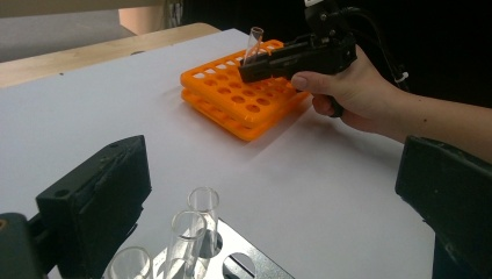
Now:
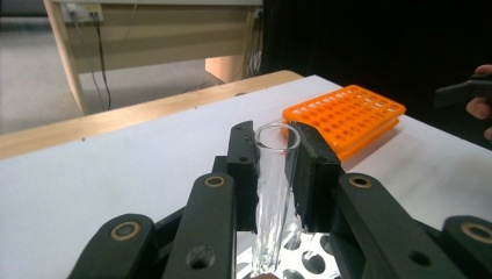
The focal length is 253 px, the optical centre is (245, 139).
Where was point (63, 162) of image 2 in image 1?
out of view
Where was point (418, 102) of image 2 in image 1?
hidden
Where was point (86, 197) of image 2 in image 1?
out of view
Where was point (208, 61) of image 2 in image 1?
[122, 13]
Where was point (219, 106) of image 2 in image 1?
[100, 70]
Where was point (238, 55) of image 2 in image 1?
[156, 6]
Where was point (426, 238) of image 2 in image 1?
on the gripper
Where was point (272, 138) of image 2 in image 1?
moved
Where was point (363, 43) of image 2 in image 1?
out of view
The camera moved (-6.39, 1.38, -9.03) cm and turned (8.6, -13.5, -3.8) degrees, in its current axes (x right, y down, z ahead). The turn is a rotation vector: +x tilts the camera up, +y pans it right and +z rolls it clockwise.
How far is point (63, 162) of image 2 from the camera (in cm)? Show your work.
In image 1: out of view, so can't triangulate
Estimated depth ≈ 34.0 cm
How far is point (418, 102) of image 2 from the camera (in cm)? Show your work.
In image 1: hidden, so can't triangulate
Estimated depth ≈ 105.7 cm
